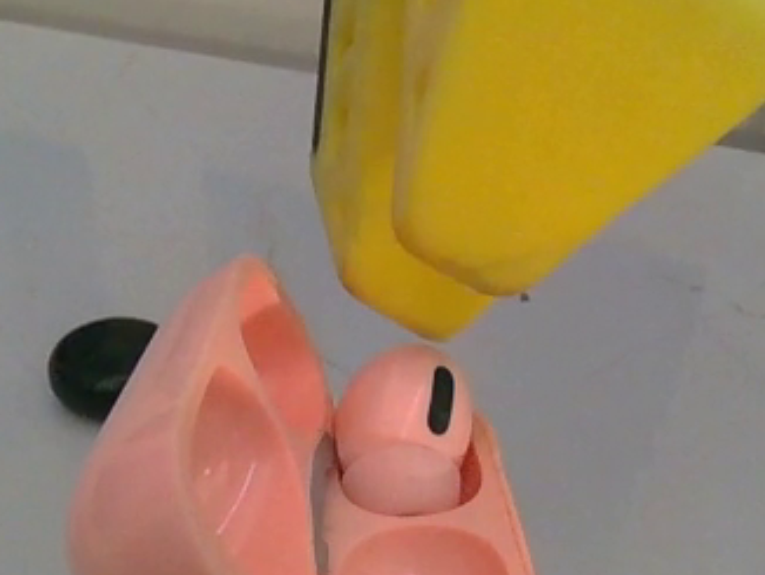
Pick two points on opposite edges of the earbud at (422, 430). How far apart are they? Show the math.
Physical span ≈ 1.4 cm
Edges: (334, 430), (470, 430)
Span in pixels = 470 - 334 = 136 px
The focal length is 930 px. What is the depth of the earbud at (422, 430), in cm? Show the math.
Distance = focal length * physical span / span in pixels = 930 * 1.4 / 136 = 9.6 cm
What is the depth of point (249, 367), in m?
0.084
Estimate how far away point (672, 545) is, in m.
0.312
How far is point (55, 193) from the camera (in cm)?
46.7
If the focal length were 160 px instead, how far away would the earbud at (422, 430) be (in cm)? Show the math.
Distance = focal length * physical span / span in pixels = 160 * 1.4 / 136 = 1.6 cm
